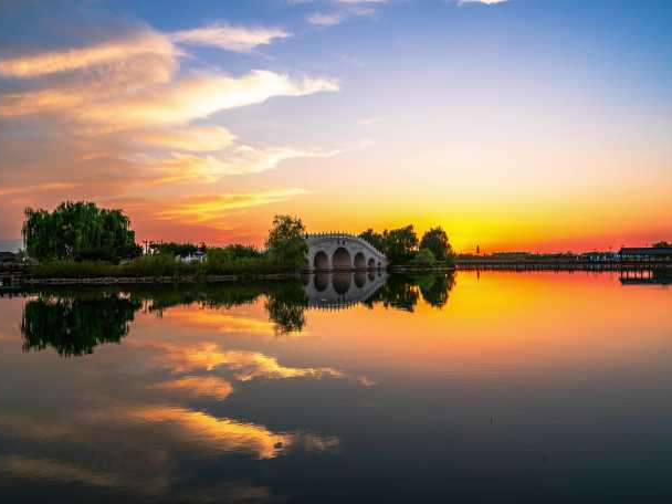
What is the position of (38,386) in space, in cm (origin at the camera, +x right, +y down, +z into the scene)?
(-679, 307, 1262)

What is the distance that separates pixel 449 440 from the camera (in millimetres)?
8499

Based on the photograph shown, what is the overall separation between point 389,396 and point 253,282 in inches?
1662

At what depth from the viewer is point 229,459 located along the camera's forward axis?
7.95 metres

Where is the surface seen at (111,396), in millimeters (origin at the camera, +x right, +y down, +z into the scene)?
(-4703, 3021, 11548)

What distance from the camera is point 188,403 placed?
10.7 metres

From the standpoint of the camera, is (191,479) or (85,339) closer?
(191,479)

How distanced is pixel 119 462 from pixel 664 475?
748 centimetres

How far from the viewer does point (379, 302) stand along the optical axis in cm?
3246

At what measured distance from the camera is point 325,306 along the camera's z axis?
97.4ft

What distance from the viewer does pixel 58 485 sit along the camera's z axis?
7255 mm

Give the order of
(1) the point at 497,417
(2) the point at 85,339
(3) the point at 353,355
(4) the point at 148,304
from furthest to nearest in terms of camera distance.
(4) the point at 148,304, (2) the point at 85,339, (3) the point at 353,355, (1) the point at 497,417

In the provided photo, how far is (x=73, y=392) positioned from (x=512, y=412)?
9.09 metres

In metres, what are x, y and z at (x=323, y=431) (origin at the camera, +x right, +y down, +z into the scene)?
(-0.21, 2.97, 9.06)

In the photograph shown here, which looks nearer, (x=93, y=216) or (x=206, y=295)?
(x=206, y=295)

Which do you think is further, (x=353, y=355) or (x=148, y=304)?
(x=148, y=304)

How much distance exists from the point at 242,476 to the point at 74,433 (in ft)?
12.2

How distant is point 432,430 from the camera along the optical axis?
897 centimetres

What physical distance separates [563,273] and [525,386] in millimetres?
68734

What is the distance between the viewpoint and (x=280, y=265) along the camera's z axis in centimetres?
6150

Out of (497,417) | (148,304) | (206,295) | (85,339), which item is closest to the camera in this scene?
(497,417)

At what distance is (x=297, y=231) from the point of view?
64.0 meters

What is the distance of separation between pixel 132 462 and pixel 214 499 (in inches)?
74.7
